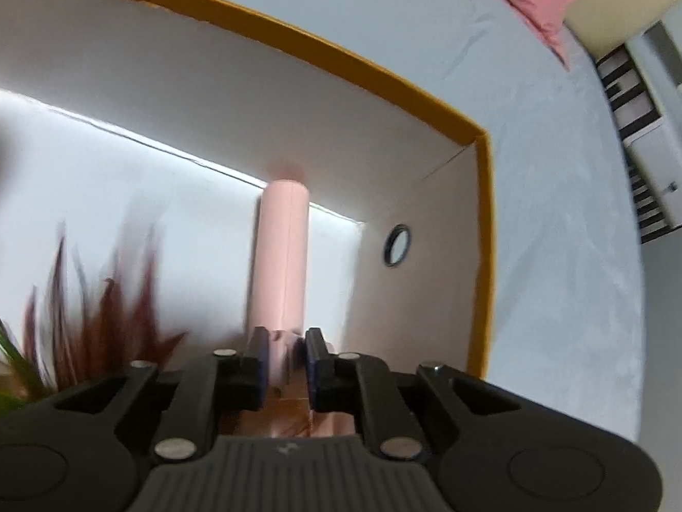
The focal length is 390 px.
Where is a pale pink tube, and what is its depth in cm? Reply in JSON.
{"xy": [280, 263], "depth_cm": 20.1}
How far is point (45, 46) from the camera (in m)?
0.158
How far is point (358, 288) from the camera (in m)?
0.232
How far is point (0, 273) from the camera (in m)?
0.172
